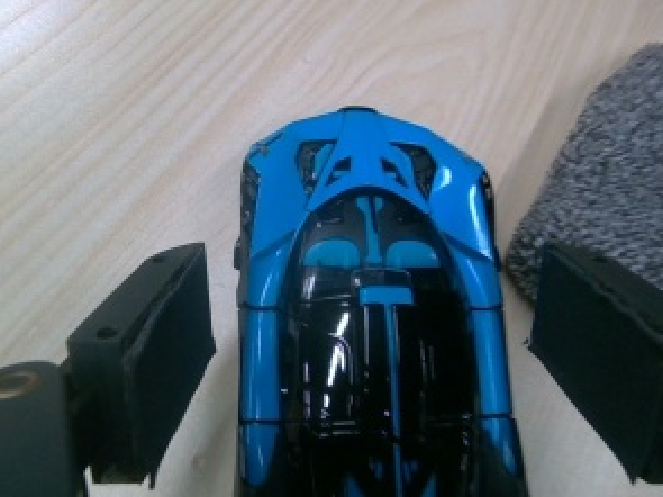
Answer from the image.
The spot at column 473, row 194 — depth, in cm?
approximately 10.7 cm
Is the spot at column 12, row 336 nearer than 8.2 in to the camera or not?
yep
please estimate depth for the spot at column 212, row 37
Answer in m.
approximately 0.167 m
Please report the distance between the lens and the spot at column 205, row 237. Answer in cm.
approximately 14.2 cm
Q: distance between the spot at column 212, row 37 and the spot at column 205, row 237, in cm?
approximately 7.4 cm
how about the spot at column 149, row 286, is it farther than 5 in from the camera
nope
